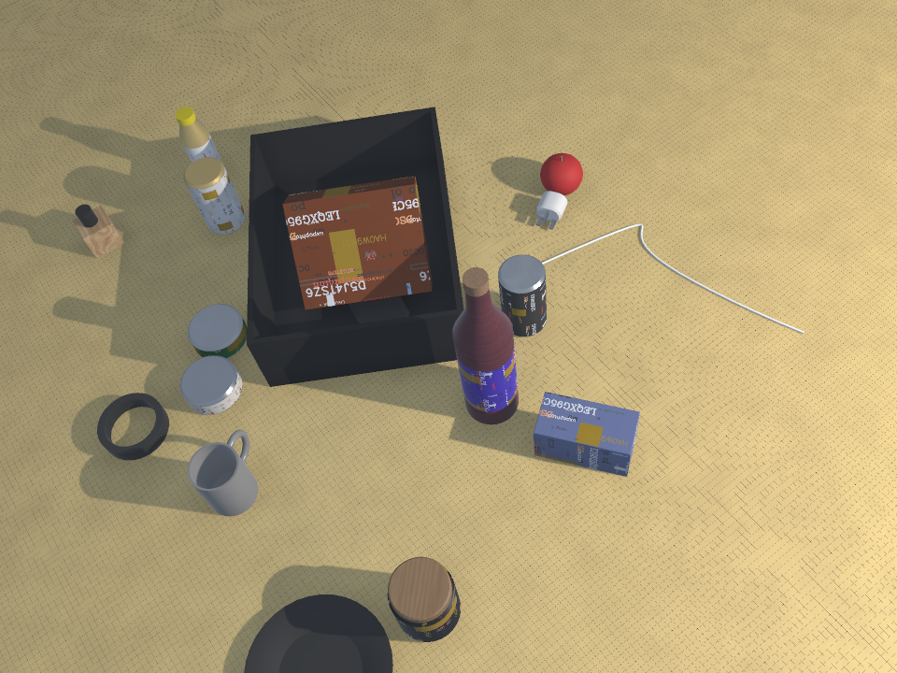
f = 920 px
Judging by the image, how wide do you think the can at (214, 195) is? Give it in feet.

around 0.2 feet

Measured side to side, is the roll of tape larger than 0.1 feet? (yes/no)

yes

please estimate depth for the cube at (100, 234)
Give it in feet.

around 4.9 feet

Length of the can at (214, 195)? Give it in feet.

around 0.4 feet

